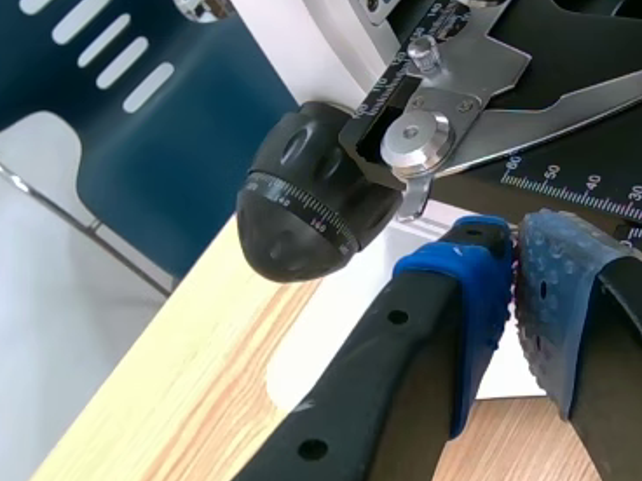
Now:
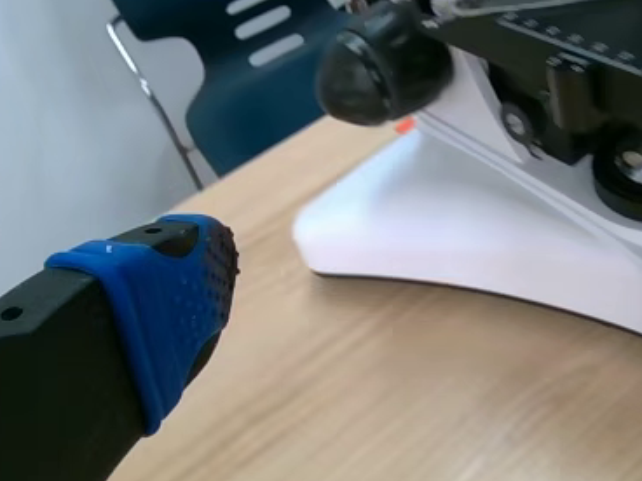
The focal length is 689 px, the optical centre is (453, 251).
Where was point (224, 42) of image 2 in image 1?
[88, 100]
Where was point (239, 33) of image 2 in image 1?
[102, 84]
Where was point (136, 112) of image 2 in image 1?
[20, 210]
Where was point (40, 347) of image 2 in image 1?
on the gripper
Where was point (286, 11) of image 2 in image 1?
[143, 41]
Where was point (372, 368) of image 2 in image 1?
out of view
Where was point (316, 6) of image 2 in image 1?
[173, 24]
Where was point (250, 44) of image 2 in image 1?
[118, 91]
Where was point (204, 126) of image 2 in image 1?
[102, 196]
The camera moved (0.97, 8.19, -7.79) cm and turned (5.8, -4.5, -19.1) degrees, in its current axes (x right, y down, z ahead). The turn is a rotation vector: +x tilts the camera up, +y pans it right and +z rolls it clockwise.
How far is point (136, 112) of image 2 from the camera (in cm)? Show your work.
Match in image 1: (20, 210)
Lens distortion: small
Without the rotation = (20, 210) rotated by (-5.8, 4.5, 19.1) degrees = (119, 155)
Shift in y = 155 − 112 = 43 px
Pixels from centre = 155 − 251 = -96 px
Depth = (focal length × move down − pixels from centre × move ahead) ÷ shift = (689 × 8.19 − (-96) × (-7.79)) ÷ 43 = (5642.91 − 747.84) ÷ 43 = 4895.07 ÷ 43 = 113.8 cm
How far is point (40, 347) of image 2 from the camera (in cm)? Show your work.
Match in image 1: it moves with the camera, so can't triangulate
Depth by eye ≈ 7.3 cm
